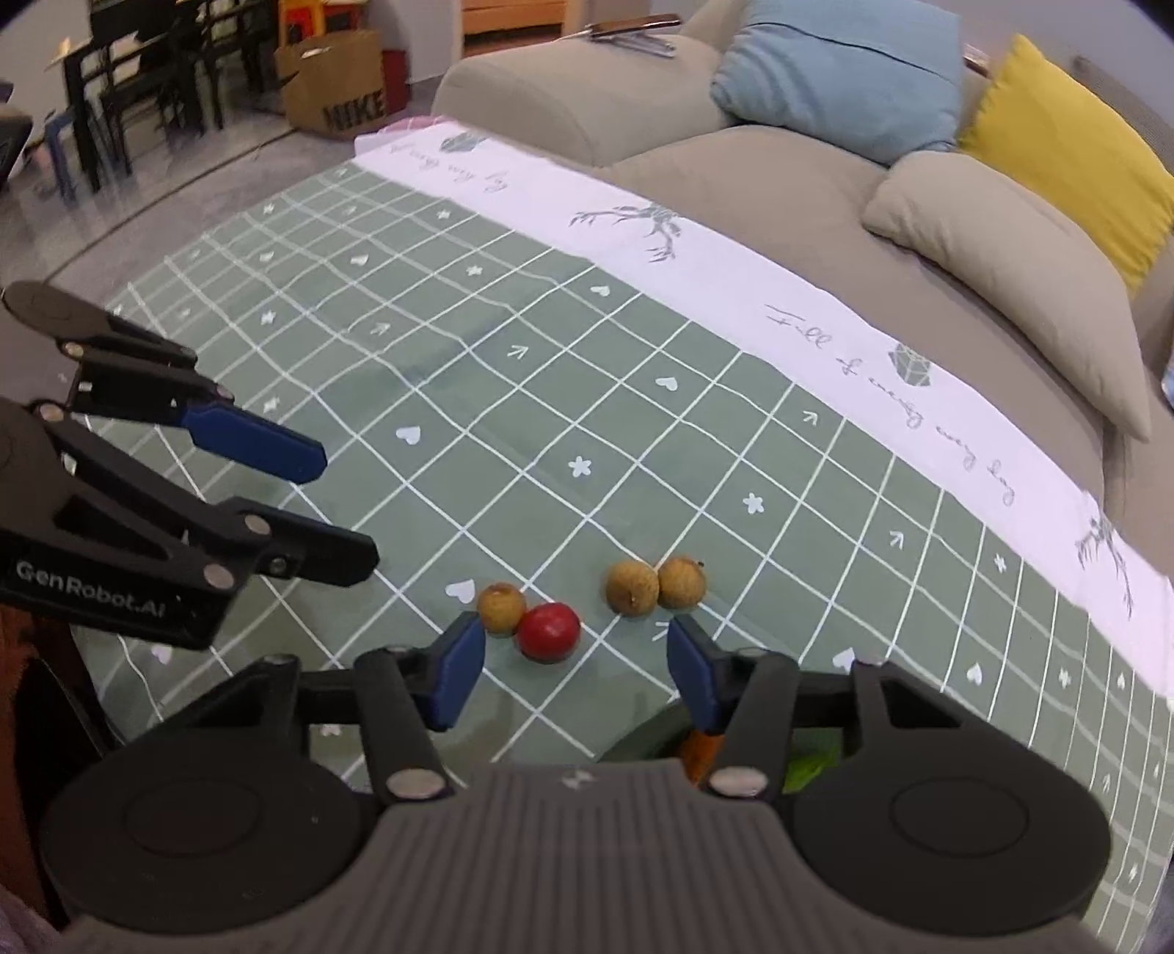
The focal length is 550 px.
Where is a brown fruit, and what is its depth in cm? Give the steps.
Position in the image: (501, 607)
Edges: (477, 595), (520, 620)
Size in the image = √((520 − 477)² + (620 − 595)²) = 50 px
True size ≈ 2.3 cm
Distance from the camera = focal length × true size ÷ size in the image = 550 × 2.3 ÷ 50 = 25.3 cm
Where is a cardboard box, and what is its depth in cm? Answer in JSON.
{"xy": [338, 96], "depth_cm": 130.0}
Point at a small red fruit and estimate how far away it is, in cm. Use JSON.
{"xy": [549, 632], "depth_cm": 24.6}
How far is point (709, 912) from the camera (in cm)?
3.6
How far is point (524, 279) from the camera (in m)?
0.411
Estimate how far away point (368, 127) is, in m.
1.440
